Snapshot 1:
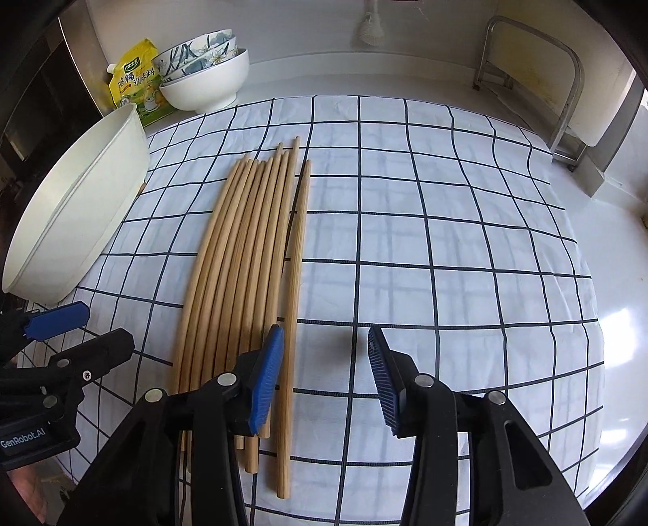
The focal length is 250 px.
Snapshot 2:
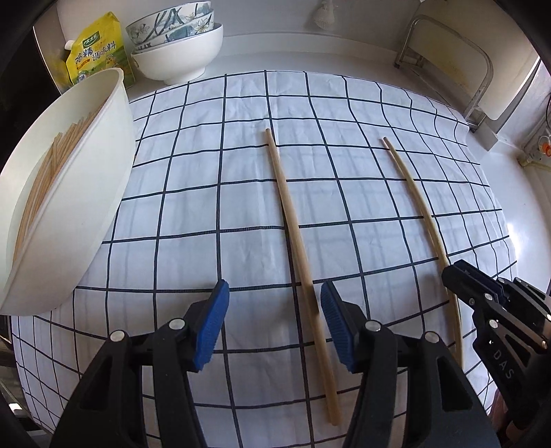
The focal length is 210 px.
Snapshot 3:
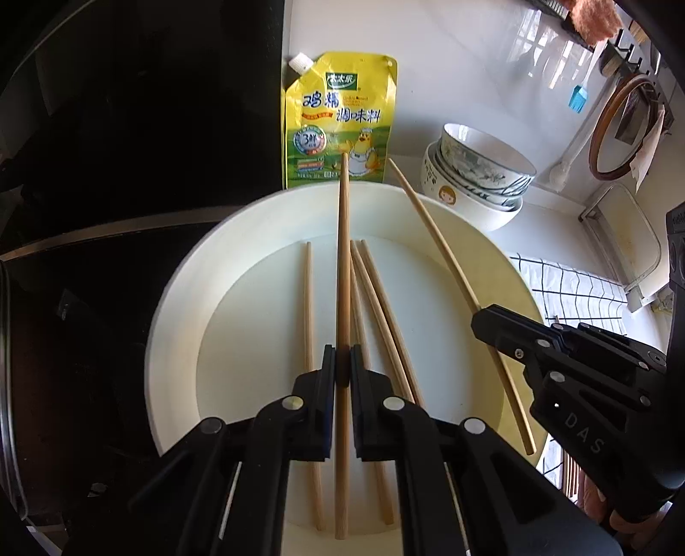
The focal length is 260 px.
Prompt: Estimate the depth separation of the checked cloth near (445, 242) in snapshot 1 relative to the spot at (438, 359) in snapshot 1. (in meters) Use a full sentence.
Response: The depth of the checked cloth near (445, 242) in snapshot 1 exceeds that of the spot at (438, 359) in snapshot 1 by 0.031 meters.

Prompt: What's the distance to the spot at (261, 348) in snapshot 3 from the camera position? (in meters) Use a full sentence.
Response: Along the camera's viewing axis, the spot at (261, 348) in snapshot 3 is 0.189 meters out.

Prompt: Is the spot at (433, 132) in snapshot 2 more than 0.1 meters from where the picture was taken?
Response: yes

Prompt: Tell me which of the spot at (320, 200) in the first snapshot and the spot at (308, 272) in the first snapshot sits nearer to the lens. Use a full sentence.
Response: From the camera's viewpoint, the closer of the spot at (320, 200) in the first snapshot and the spot at (308, 272) in the first snapshot is the spot at (308, 272) in the first snapshot.

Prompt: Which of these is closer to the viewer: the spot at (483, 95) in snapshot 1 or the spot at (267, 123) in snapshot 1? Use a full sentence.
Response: Depth-wise, of the spot at (483, 95) in snapshot 1 and the spot at (267, 123) in snapshot 1, the nearer is the spot at (267, 123) in snapshot 1.

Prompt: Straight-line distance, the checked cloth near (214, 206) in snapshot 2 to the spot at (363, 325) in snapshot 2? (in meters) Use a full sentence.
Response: Between the checked cloth near (214, 206) in snapshot 2 and the spot at (363, 325) in snapshot 2, the distance is 0.123 meters.

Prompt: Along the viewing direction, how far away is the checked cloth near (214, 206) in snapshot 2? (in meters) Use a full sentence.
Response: The camera is separated from the checked cloth near (214, 206) in snapshot 2 by 0.148 meters.

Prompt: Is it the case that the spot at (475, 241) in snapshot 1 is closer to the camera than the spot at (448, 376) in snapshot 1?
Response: no

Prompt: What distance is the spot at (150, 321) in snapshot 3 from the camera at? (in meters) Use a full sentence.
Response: Measured from the camera, the spot at (150, 321) in snapshot 3 is 0.201 meters away.

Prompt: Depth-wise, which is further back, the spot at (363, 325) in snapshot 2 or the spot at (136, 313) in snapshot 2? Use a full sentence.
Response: For the spot at (363, 325) in snapshot 2 versus the spot at (136, 313) in snapshot 2, the deeper object is the spot at (136, 313) in snapshot 2.

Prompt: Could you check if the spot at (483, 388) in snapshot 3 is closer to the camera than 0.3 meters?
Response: yes

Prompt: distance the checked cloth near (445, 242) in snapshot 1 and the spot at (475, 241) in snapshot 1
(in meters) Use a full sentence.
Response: The distance separating the checked cloth near (445, 242) in snapshot 1 and the spot at (475, 241) in snapshot 1 is roughly 0.025 meters.

